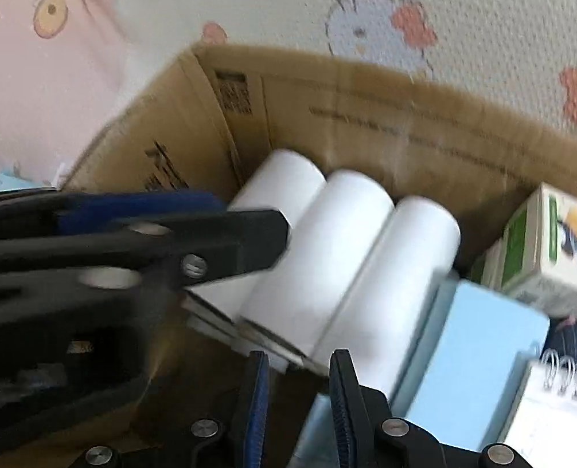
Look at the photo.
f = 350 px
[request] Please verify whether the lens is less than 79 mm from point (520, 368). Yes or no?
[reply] No.
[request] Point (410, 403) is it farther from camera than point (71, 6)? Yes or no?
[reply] No.
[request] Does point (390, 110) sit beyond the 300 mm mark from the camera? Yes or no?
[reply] No.
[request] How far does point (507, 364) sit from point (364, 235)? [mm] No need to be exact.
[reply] 95 mm.
